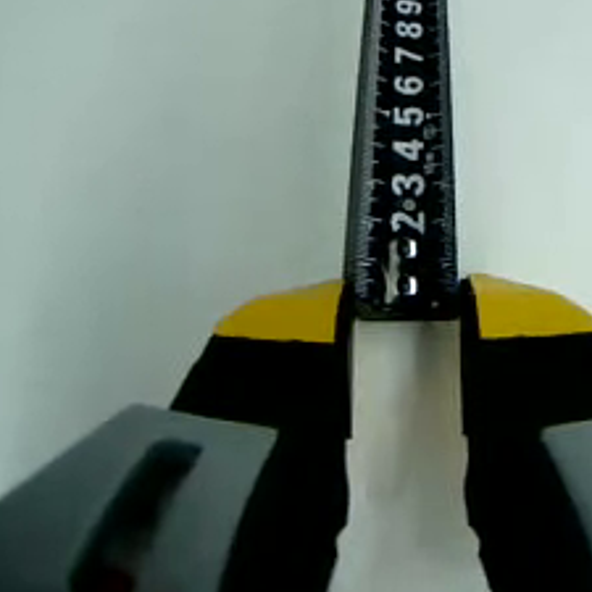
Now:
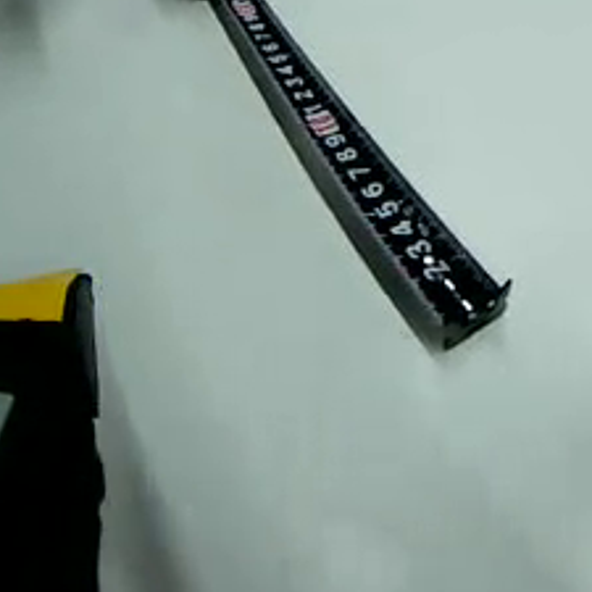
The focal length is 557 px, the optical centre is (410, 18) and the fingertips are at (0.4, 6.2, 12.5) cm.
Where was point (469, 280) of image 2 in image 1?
[434, 258]
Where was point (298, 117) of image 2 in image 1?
out of view
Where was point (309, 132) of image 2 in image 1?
out of view
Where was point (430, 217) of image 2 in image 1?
[445, 152]
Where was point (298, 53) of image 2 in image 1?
out of view
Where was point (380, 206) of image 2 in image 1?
[403, 108]
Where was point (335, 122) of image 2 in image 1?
out of view
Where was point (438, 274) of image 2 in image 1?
[408, 228]
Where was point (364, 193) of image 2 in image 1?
[396, 84]
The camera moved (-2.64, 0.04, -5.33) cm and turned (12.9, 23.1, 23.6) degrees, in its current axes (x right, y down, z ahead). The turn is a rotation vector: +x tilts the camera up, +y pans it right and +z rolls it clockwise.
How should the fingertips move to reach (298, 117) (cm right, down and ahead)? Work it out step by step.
Match in image 1: out of view, so can't triangulate
Depth by eye ~ 21.2 cm
Right of the camera = (x - centre x) * depth / focal length = (298 - 410) * 21.2 / 557 = -4.3 cm
Down from the camera = (y - centre y) * depth / focal length = (117 - 18) * 21.2 / 557 = 3.8 cm
From the fingertips = (right, down, depth) - fingertips = (-4.3, 3.8, 21.2) - (0.4, 6.2, 12.5) = (-4.7, -2.4, 8.7) cm
Between the fingers? no
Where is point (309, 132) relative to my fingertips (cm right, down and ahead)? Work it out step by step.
Match in image 1: out of view, so can't triangulate
Depth by eye ~ 20.4 cm
Right of the camera ~ -3.8 cm
Down from the camera ~ 4.3 cm
From the fingertips = (right, down, depth) - fingertips = (-3.8, 4.3, 20.4) - (0.4, 6.2, 12.5) = (-4.2, -1.9, 7.9) cm
Between the fingers? no
